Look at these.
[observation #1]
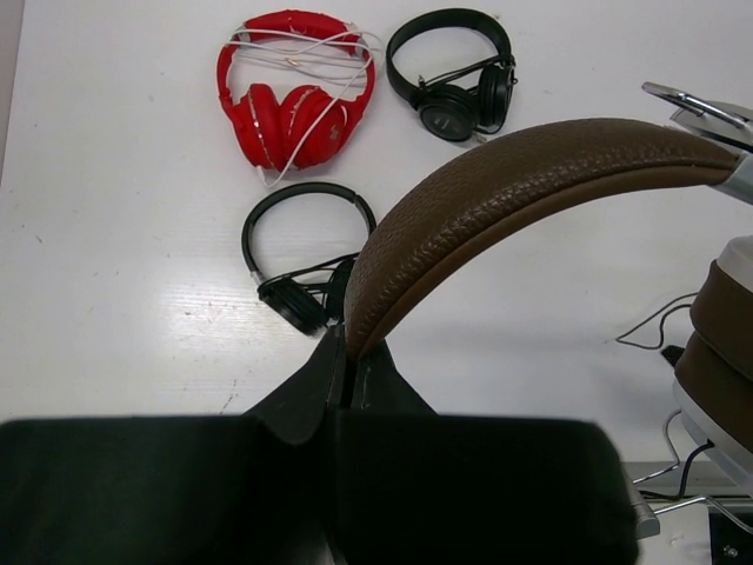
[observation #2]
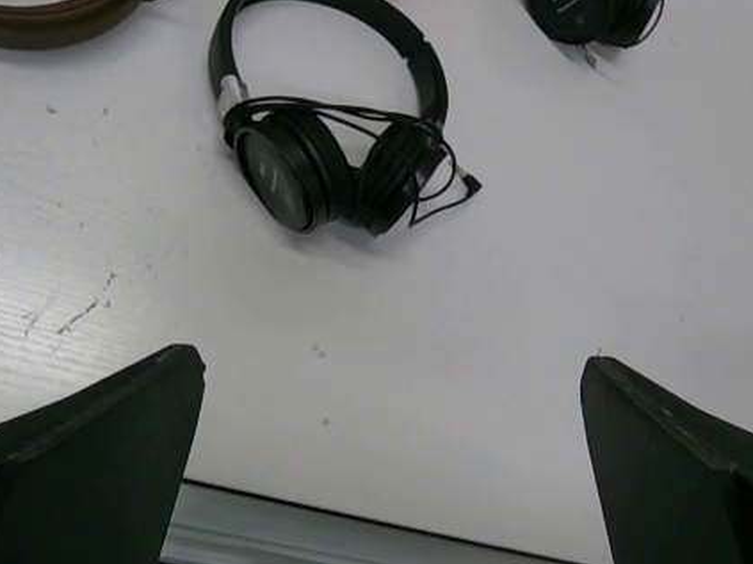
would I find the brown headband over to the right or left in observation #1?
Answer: right
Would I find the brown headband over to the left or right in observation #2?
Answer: left
